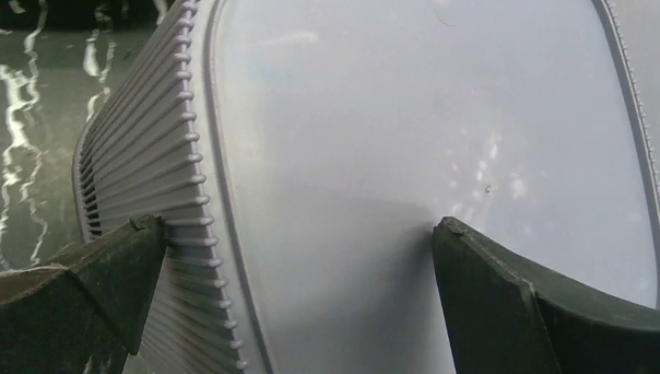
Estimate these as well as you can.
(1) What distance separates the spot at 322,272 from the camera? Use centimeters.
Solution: 13.7
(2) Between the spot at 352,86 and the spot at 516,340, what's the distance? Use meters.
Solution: 0.085
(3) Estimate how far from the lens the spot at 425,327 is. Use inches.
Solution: 5.9
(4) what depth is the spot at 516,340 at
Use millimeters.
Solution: 89
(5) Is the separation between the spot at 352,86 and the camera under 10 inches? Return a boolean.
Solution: True
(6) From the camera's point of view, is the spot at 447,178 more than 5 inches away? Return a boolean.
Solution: True
